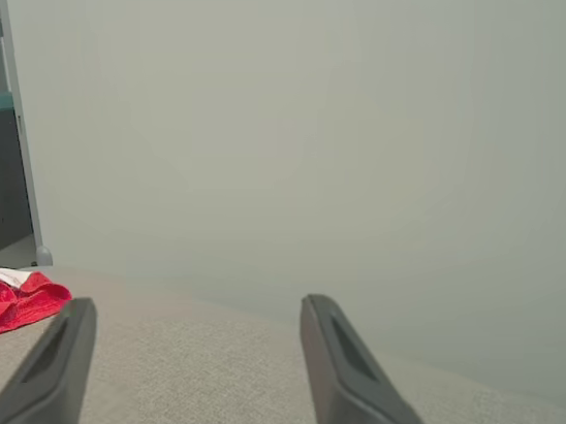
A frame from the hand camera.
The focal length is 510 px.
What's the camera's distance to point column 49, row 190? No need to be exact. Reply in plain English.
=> Maybe 0.95 m.
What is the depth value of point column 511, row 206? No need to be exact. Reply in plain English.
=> It's roughly 0.61 m from the lens.
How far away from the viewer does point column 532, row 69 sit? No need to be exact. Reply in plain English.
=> Its depth is about 0.57 m.
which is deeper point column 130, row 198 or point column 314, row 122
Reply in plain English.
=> That's point column 130, row 198.
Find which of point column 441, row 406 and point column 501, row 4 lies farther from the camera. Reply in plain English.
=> point column 501, row 4
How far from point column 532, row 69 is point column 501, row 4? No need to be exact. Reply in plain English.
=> 0.07 m
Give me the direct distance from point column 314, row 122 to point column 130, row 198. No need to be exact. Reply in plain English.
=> roughly 0.36 m
